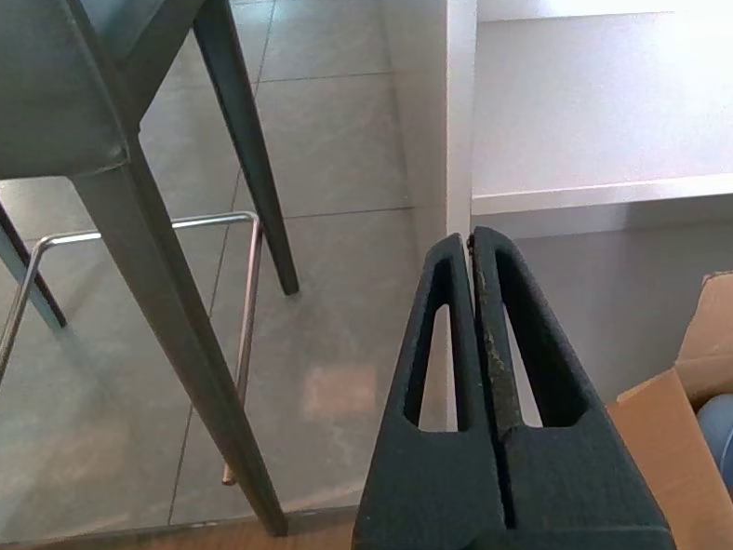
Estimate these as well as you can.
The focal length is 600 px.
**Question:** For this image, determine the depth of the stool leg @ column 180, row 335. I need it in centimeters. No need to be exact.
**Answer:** 49

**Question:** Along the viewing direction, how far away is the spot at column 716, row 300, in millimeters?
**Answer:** 519

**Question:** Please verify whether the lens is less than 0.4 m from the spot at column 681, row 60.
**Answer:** no

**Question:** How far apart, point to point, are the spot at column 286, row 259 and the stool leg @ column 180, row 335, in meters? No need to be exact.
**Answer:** 0.50

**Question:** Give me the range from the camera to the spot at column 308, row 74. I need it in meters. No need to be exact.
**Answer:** 1.59

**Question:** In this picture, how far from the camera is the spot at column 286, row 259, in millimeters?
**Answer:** 976

